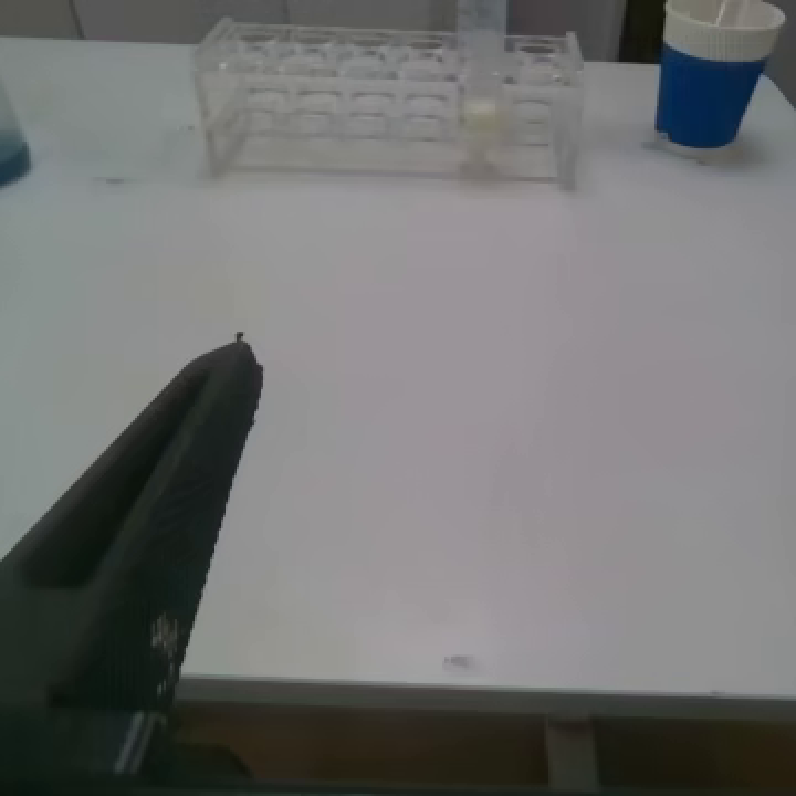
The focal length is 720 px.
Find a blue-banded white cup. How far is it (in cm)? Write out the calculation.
Location: (721, 36)
Endpoints: (663, 70), (758, 78)
Span in pixels = √((758 - 663)² + (78 - 70)²) = 95 px
Actual span ≈ 6.2 cm
Depth = focal length × actual span / span in pixels = 720 × 6.2 / 95 = 47.0 cm
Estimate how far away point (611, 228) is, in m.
0.436
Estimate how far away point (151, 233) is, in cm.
41.7
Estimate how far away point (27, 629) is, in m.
0.068
